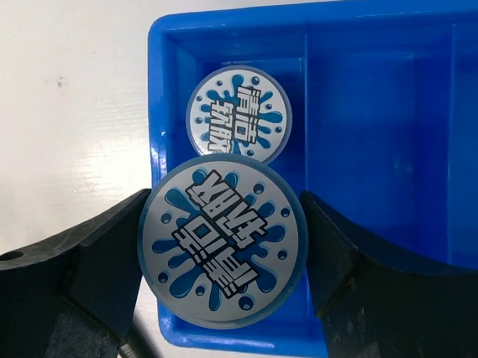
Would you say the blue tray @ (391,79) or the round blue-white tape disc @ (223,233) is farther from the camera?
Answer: blue tray
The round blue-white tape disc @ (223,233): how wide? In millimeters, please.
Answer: 61
